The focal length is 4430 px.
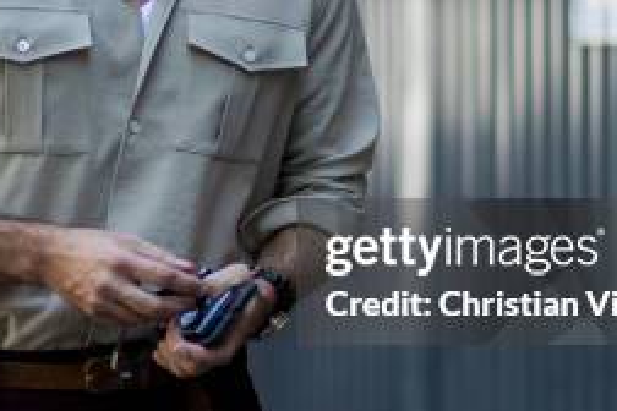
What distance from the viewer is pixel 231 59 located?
5.71 metres

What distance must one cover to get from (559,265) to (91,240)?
3.16 feet

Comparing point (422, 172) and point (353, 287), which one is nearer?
point (353, 287)

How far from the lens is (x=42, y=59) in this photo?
5.65 m

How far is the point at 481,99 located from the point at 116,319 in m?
5.53

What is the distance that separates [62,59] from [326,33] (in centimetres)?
45

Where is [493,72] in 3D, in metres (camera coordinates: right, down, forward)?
(0.45, -0.32, 10.75)

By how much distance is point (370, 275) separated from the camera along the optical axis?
5980mm

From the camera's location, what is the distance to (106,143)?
5.71 metres

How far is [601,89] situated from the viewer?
32.5ft

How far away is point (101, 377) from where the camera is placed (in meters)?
5.73

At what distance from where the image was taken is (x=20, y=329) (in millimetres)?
5762

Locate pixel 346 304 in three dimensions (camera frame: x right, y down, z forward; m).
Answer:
(0.05, 0.13, 5.96)

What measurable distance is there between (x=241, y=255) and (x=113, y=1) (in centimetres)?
42

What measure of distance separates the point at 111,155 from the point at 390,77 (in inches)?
235

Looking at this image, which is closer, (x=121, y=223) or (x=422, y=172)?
(x=121, y=223)

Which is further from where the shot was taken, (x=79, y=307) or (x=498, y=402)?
(x=498, y=402)

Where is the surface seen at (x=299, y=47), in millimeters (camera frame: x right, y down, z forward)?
(-11, -207, 5818)

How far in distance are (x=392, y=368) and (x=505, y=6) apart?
1.35m

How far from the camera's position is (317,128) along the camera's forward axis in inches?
236

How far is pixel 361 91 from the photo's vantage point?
6.06 m
